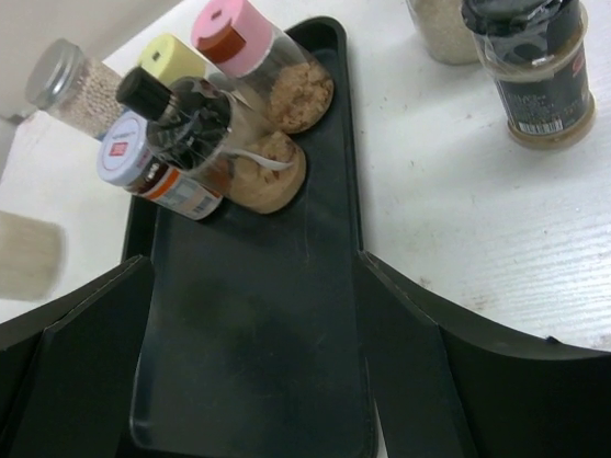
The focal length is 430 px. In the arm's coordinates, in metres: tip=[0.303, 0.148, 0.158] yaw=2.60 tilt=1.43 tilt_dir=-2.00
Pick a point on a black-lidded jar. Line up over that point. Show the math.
Black-lidded jar: at (531, 45)
Where the gripper would land: (409, 334)
Error right in the picture: about 0.102 m
Error up in the picture: about 0.079 m
Picture right, in the arm's axes = (cos(yaw), sin(yaw)) = (cos(2.60), sin(2.60)) = (-0.857, 0.516)
Picture up, in the arm's axes = (-sin(yaw), cos(yaw)) = (-0.516, -0.857)
Move = error right * picture right + error up * picture up = 0.102 * (-0.857, 0.516) + 0.079 * (-0.516, -0.857) = (-0.128, -0.015) m
New position = tip + move = (0.303, 0.148) + (-0.128, -0.015) = (0.175, 0.133) m
Distance to move = sqrt((-0.128)^2 + (-0.015)^2) = 0.129 m
Lined up already (within 0.02 m)? 0.129 >= 0.02, so no
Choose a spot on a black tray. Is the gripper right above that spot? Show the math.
Black tray: at (242, 379)
Where the gripper would land: (409, 334)
Error right in the picture: about -0.122 m
Error up in the picture: about -0.012 m
Picture right, in the arm's axes = (cos(yaw), sin(yaw)) = (cos(2.60), sin(2.60)) = (-0.857, 0.516)
Picture up, in the arm's axes = (-sin(yaw), cos(yaw)) = (-0.516, -0.857)
Move = error right * picture right + error up * picture up = -0.122 * (-0.857, 0.516) + (-0.012) * (-0.516, -0.857) = (0.111, -0.053) m
New position = tip + move = (0.303, 0.148) + (0.111, -0.053) = (0.414, 0.095) m
Distance to move = sqrt(0.111^2 + (-0.053)^2) = 0.123 m
Lined up (within 0.02 m)? 0.123 >= 0.02, so no
